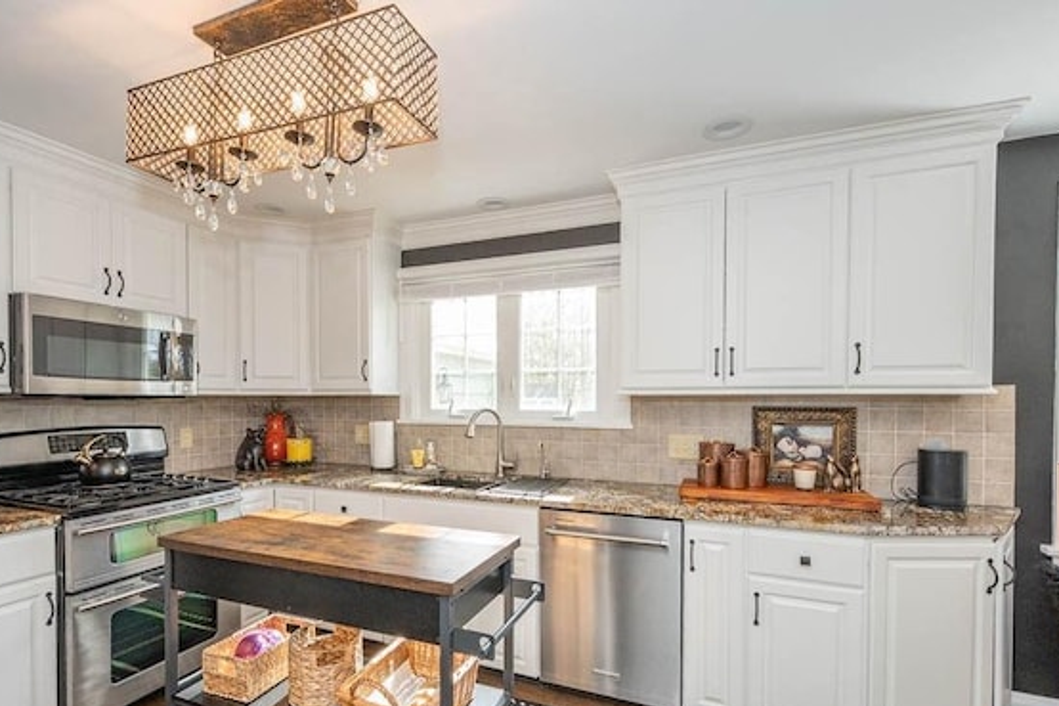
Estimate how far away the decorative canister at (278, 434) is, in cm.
381.1
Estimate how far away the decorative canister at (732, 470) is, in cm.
269.9
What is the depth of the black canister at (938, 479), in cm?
239.8
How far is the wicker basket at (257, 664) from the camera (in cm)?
177.1
